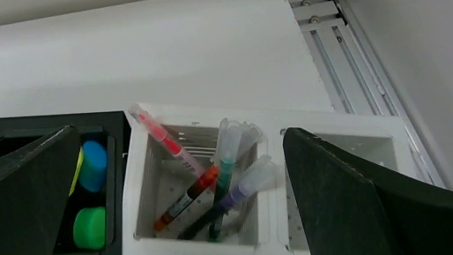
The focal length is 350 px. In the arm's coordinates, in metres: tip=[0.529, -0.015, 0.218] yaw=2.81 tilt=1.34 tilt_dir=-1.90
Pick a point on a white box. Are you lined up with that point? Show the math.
White box: pixel (269, 246)
Where the gripper would land, going straight down: (182, 195)
Offset right in the image ≈ 0.052 m
Offset up in the image ≈ -0.039 m
Image right, in the arm's axes = (cos(yaw), sin(yaw)) = (cos(2.81), sin(2.81)) = (-0.946, 0.326)
Image up, in the arm's axes = (-sin(yaw), cos(yaw)) = (-0.326, -0.946)
Move = offset right · image right + offset up · image up = 0.052 · (-0.946, 0.326) + (-0.039) · (-0.326, -0.946) = (-0.036, 0.054) m
Goal = tip + move = (0.529, -0.015) + (-0.036, 0.054) = (0.493, 0.039) m
Length of the move = √((-0.036)² + 0.054²) = 0.065 m
Lined up (within 0.02 m)? 0.065 ≥ 0.02, so no
